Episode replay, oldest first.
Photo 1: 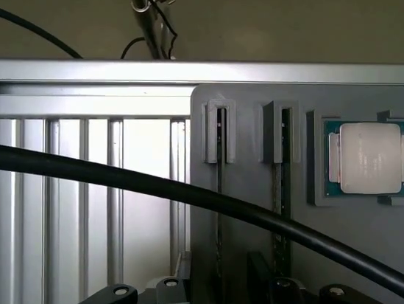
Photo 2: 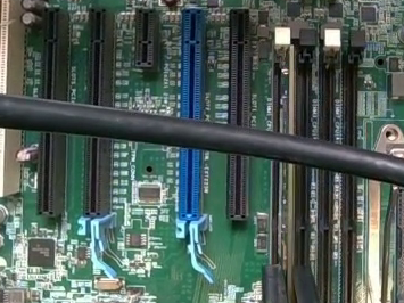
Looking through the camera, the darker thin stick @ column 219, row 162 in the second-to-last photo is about 6.3 inches away.
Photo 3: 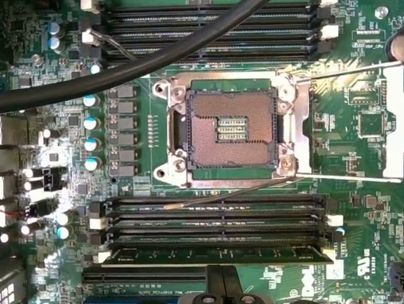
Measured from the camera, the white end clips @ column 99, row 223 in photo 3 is 7.6 inches away.
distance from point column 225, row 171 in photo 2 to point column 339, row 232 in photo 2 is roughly 2.2 inches
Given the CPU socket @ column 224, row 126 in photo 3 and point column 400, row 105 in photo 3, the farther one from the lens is the CPU socket @ column 224, row 126 in photo 3.
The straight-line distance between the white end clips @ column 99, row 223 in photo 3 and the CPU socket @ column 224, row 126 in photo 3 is 4.0 inches.
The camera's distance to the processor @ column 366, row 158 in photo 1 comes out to 6.7 inches.
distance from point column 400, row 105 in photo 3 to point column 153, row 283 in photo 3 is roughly 7.1 inches
